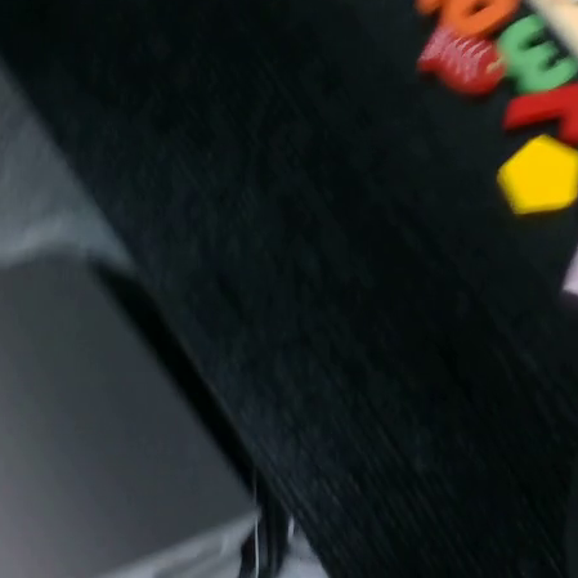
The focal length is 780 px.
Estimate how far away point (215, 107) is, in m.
0.400
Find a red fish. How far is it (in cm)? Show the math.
Location: (469, 63)
Edges: (428, 41), (499, 80)
Size in pixels = sqrt((499 - 428)^2 + (80 - 41)^2) = 81 px
Real size ≈ 4.1 cm
Depth = focal length * real size / size in pixels = 780 * 4.1 / 81 = 39.5 cm
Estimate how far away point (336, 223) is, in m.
0.383
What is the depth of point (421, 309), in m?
0.370
